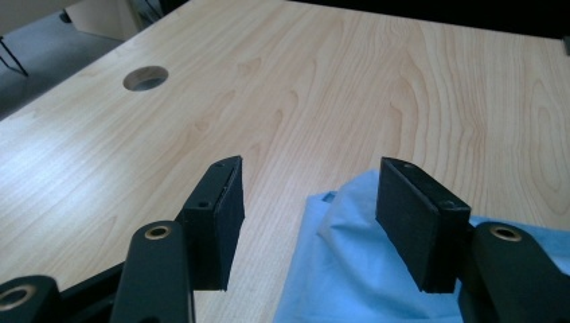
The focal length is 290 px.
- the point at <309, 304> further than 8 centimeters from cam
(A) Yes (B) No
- A
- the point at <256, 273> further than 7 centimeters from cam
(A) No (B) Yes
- B
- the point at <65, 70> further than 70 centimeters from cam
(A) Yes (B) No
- A
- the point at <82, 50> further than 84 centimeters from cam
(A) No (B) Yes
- B
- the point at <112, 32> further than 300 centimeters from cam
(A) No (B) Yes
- A
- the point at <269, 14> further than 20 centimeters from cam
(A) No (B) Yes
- B
